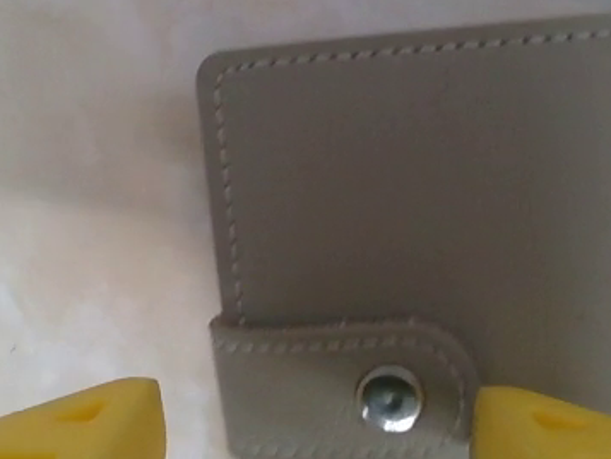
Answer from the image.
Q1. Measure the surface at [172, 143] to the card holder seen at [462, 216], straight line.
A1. 5.3 cm

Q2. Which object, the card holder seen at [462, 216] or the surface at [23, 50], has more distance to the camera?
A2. The surface at [23, 50]

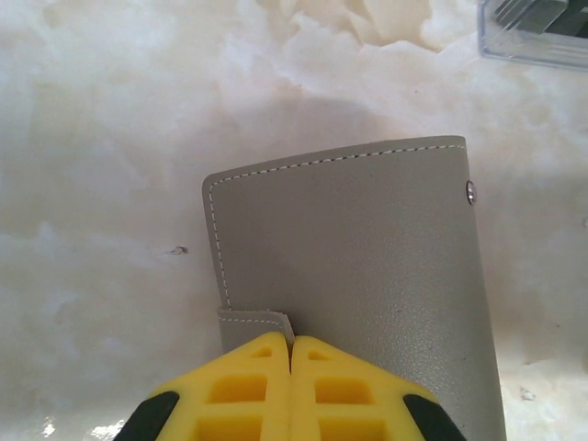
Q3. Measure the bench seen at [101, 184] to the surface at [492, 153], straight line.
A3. 15.7 cm

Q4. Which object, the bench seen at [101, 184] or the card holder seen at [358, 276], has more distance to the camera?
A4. The bench

